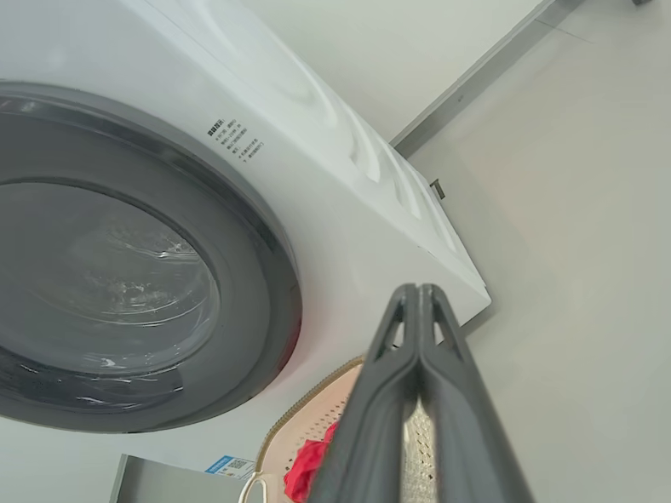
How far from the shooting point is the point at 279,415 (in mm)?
660

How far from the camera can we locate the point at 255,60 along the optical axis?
0.503 metres

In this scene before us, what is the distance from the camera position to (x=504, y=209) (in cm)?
78.5

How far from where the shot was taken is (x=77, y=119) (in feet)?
1.215

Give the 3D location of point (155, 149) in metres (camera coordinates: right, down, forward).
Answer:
(-0.150, -0.085, 0.389)

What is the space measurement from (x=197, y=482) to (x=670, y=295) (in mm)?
1090

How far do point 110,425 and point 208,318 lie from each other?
0.706 ft

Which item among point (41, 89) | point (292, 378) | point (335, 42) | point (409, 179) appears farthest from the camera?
point (335, 42)

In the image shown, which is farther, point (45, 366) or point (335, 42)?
point (335, 42)

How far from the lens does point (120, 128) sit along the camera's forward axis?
381 millimetres

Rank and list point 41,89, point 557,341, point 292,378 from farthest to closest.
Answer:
point 292,378 > point 557,341 > point 41,89

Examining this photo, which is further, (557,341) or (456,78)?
(456,78)

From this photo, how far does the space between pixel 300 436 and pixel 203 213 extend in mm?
374

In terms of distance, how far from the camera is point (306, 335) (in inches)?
22.37

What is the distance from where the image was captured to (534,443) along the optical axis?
18.39 inches

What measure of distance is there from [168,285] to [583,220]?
0.610 meters

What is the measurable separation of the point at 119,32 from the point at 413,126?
2.473 feet

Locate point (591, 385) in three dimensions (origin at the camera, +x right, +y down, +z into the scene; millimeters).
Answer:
(307, 161, 455)

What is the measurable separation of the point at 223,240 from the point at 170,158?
3.79 inches

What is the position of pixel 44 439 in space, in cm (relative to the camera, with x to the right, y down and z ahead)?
(-75.5, 49.1, 114.7)

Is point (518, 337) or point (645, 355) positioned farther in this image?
point (518, 337)

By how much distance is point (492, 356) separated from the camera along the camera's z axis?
1.958 ft

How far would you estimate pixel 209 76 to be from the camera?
1.330ft
